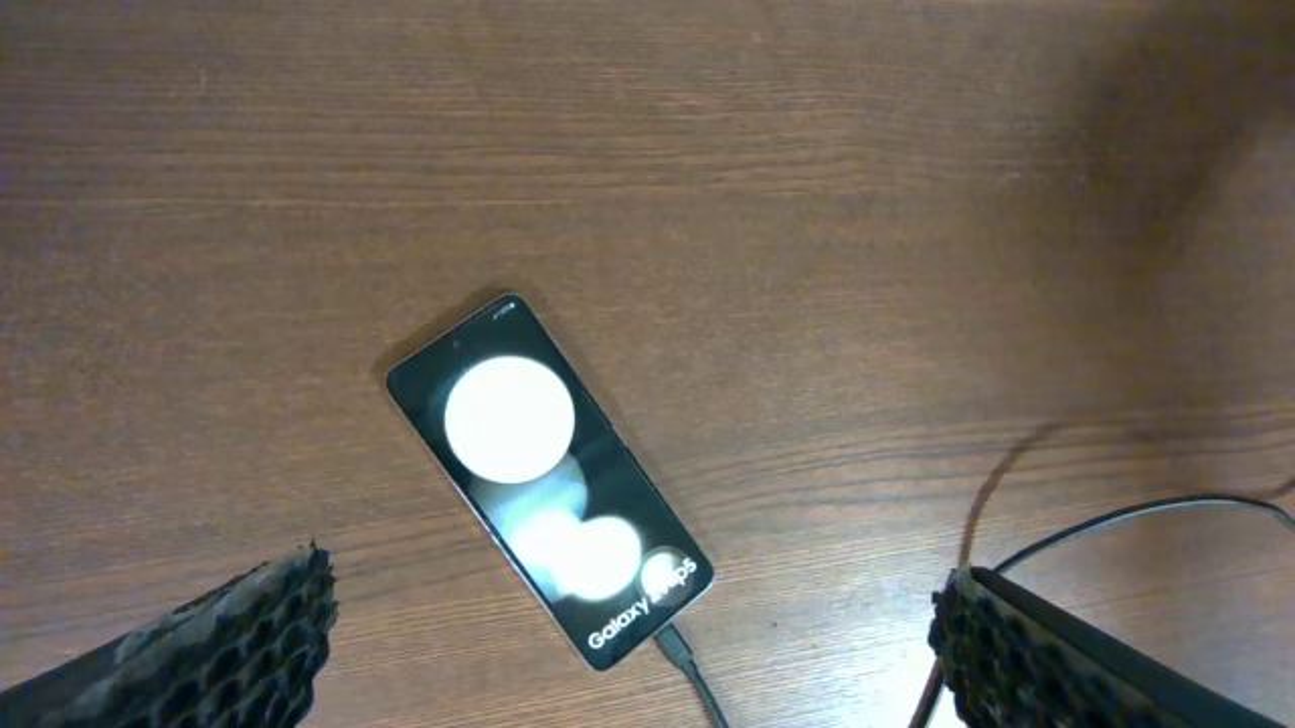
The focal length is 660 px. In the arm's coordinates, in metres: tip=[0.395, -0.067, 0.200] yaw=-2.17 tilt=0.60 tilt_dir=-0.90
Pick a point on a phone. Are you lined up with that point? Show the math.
Phone: pixel (488, 391)
Spot straight below the gripper: (554, 491)
Offset right in the picture ≈ -0.030 m
Offset up in the picture ≈ 0.044 m
Picture right, in the arm's axes = (cos(yaw), sin(yaw)) = (cos(-2.17), sin(-2.17)) = (-0.564, -0.826)
Picture up, in the arm's axes = (-sin(yaw), cos(yaw)) = (0.826, -0.564)
Move = offset right * picture right + offset up * picture up = -0.030 * (-0.564, -0.826) + 0.044 * (0.826, -0.564) = (0.053, 0.000) m
Target = tip + move = (0.395, -0.067) + (0.053, 0.000) = (0.448, -0.067) m
Distance to move = sqrt(0.053^2 + 0.000^2) = 0.053 m
Lined up (within 0.02 m)? 0.053 >= 0.02, so no
